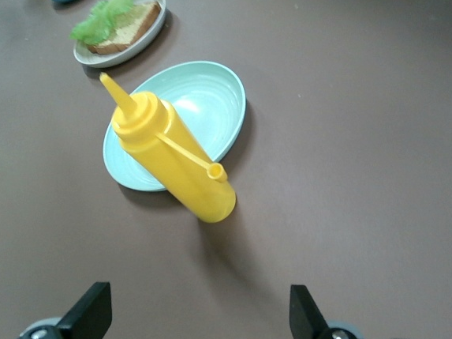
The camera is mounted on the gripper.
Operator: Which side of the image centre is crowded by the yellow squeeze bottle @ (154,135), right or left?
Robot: left
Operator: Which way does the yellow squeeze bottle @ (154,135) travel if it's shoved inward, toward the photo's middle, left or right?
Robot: right
